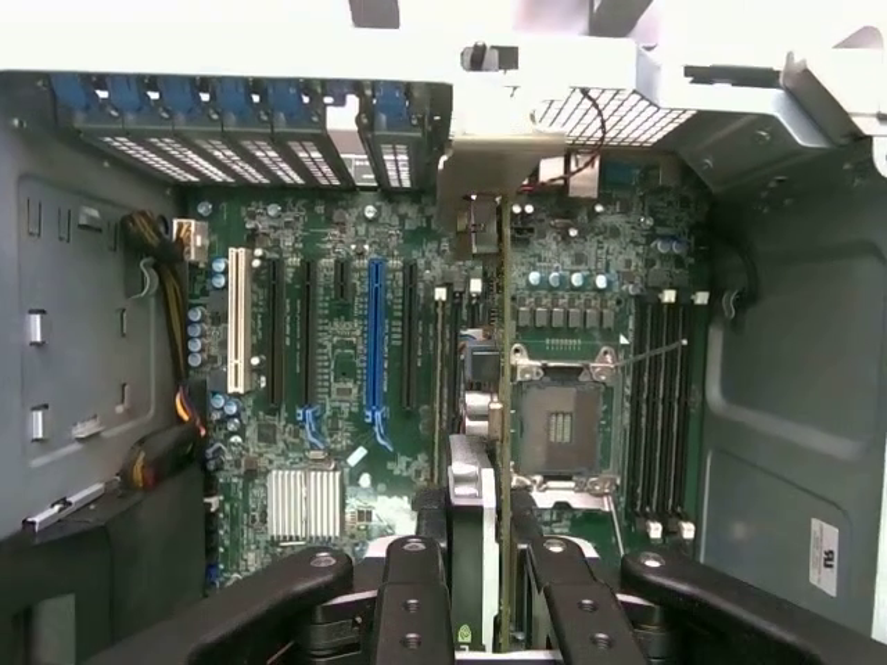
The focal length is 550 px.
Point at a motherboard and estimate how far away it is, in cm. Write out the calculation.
Pixel: (343, 317)
Endpoints: (209, 387), (702, 354)
Apparent span = √((702 - 209)² + (387 - 354)²) = 494 px
Physical span ≈ 30.7 cm
Depth = focal length × physical span / apparent span = 550 × 30.7 / 494 = 34.2 cm
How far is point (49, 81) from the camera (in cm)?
20.8
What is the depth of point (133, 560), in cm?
24.4
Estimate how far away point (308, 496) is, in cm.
33.7
